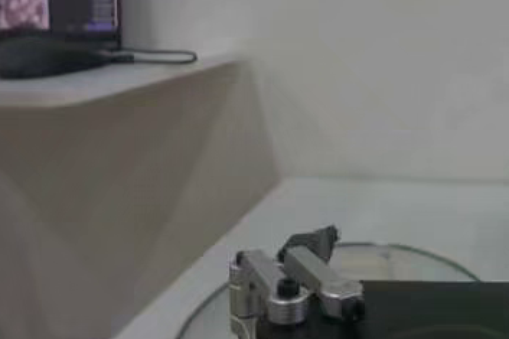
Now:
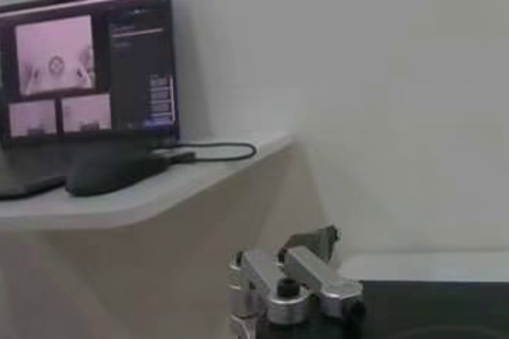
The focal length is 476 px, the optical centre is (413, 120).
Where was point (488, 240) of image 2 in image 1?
[422, 170]
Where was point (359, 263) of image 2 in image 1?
[299, 188]
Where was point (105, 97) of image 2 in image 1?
out of view
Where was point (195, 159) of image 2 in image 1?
[134, 60]
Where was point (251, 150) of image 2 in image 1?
[192, 57]
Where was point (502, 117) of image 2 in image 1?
[446, 53]
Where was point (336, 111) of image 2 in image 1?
[285, 33]
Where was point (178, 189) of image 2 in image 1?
[111, 82]
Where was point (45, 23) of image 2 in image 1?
out of view
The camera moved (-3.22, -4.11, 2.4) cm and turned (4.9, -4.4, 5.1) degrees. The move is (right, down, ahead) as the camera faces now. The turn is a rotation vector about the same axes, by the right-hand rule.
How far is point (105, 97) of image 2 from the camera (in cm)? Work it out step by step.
In image 1: out of view, so can't triangulate
Estimated depth: about 73.3 cm
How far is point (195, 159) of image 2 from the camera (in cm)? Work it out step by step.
In image 1: (134, 60)
Lens distortion: small
Corrected for the turn = (134, 60) rotated by (-4.9, 4.4, -5.1) degrees = (180, 125)
Disparity in y = 125 - 159 = -34 px
Pixels from centre = 125 - 120 = 5 px
Depth = (focal length * move down - pixels from centre * move ahead) / disparity = (476 * (-4.11) - 5 * 2.4) / (-34) = (-1956.36 - 12) / (-34) = -1968.36 / (-34) = 57.9 cm
